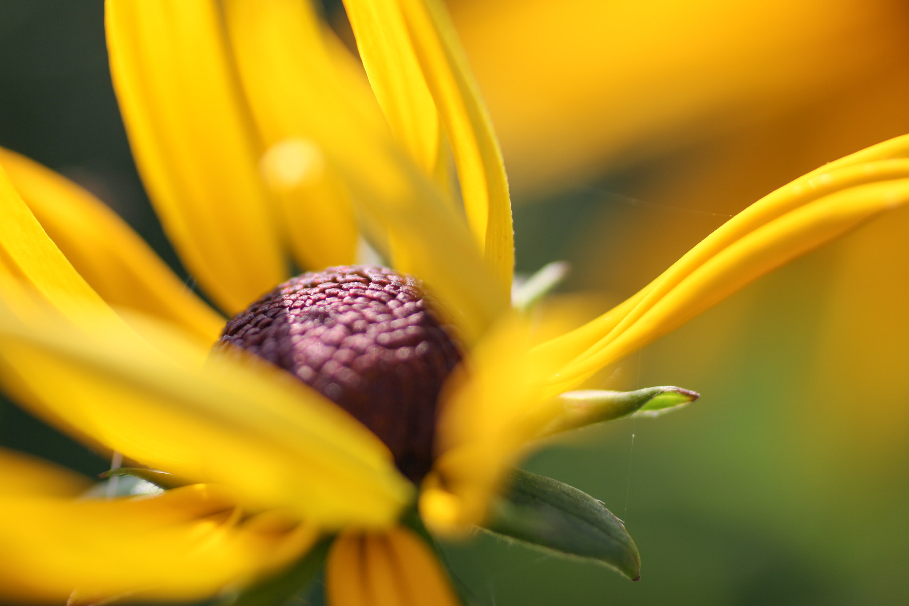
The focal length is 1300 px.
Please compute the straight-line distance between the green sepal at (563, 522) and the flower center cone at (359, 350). 1.7 cm.
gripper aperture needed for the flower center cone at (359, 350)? 1.2 cm.
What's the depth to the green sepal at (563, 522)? 7.0 cm.
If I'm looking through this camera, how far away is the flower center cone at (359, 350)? 7.9 cm.
